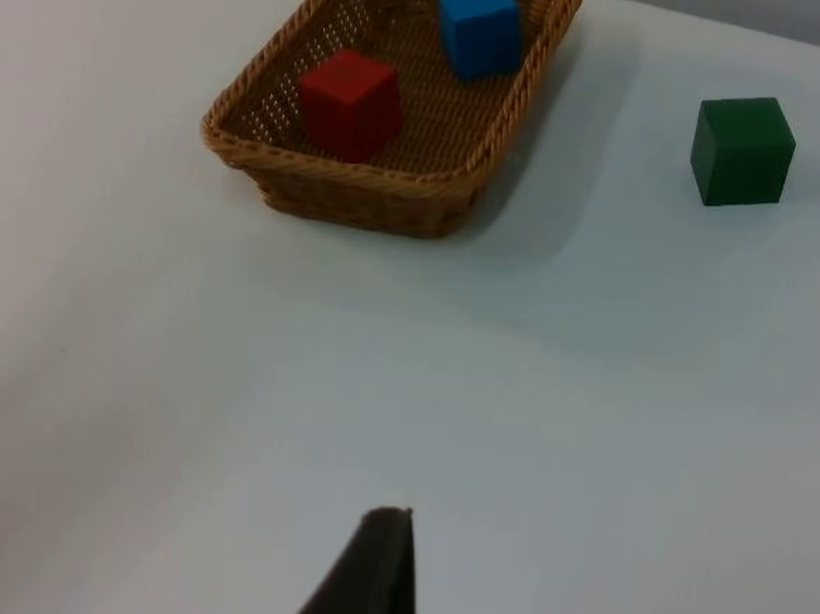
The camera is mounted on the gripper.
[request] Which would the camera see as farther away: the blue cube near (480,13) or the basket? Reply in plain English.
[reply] The blue cube sits farther back.
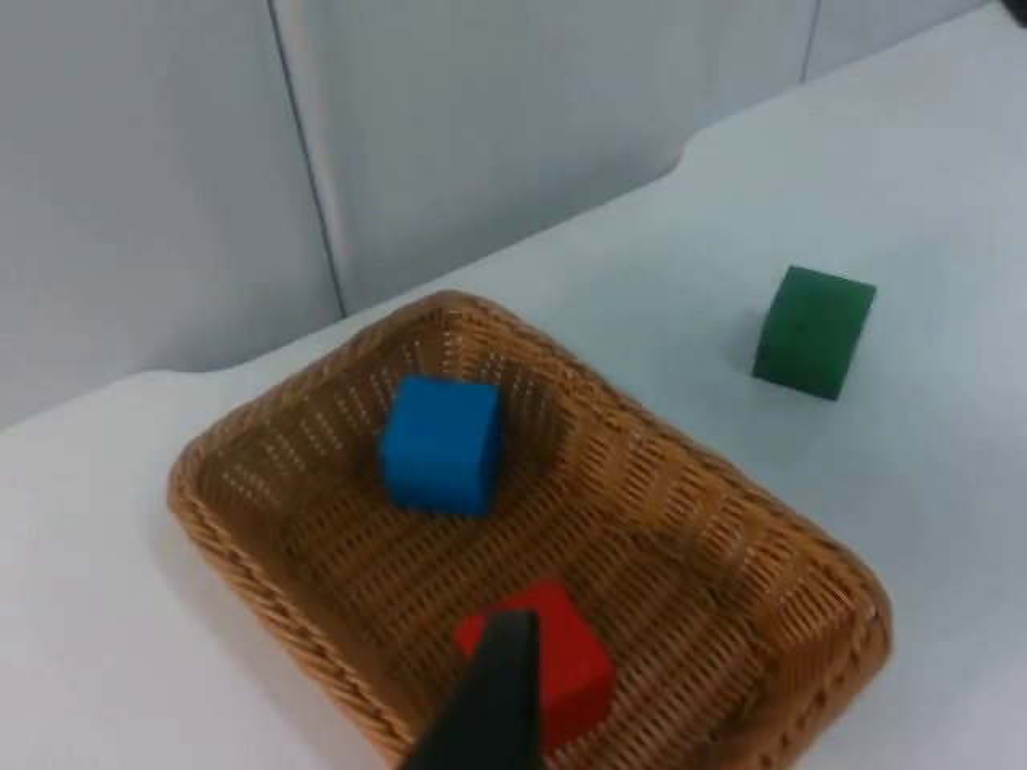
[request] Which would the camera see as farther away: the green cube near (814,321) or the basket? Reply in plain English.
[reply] The green cube sits farther back.
